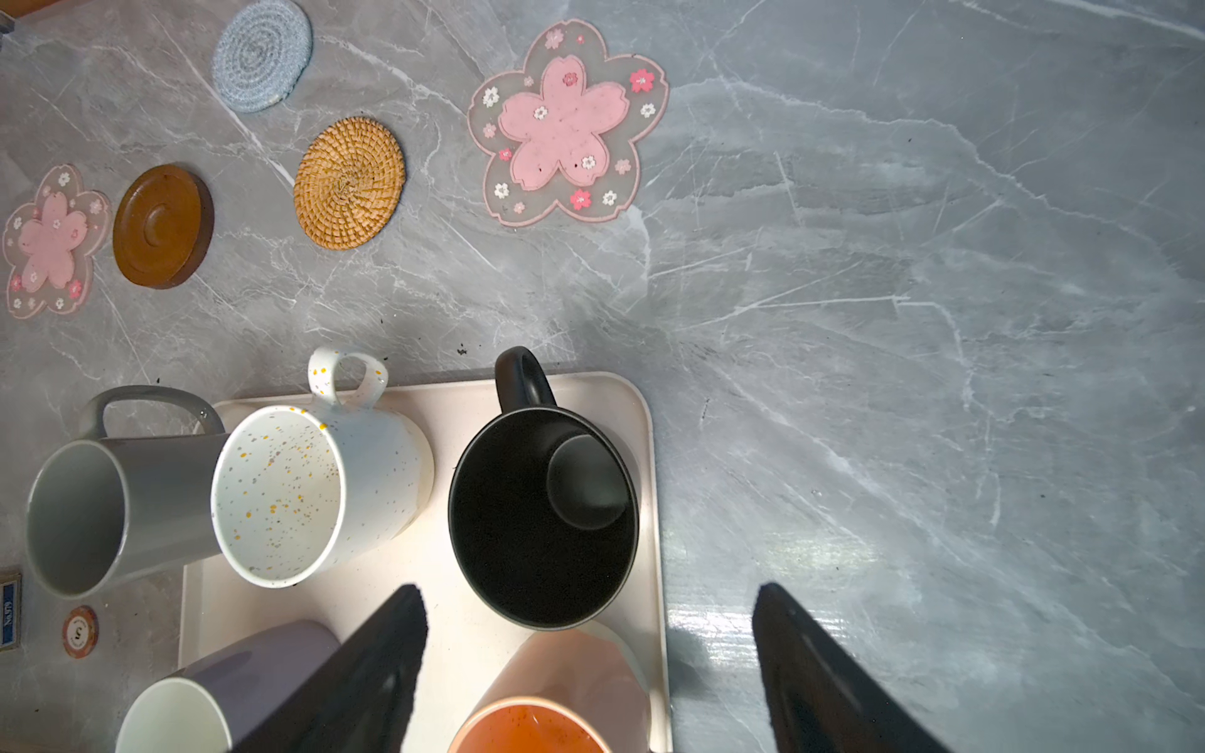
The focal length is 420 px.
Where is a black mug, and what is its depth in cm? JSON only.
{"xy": [541, 514], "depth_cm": 26.5}
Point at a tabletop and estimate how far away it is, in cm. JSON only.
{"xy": [913, 326], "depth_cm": 25.1}
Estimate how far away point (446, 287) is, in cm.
32.7
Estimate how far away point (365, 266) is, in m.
0.346
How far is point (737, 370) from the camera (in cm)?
27.2
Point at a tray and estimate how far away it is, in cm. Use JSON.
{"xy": [599, 388], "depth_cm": 28.3}
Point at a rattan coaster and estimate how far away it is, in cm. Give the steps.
Location: (349, 182)
Edge pixels: (314, 241), (384, 126)
Size in pixels = sqrt((384 - 314)^2 + (241 - 126)^2) = 135 px
True size: about 10.7 cm
Depth = focal length * true size / size in pixels = 420 * 10.7 / 135 = 33.3 cm
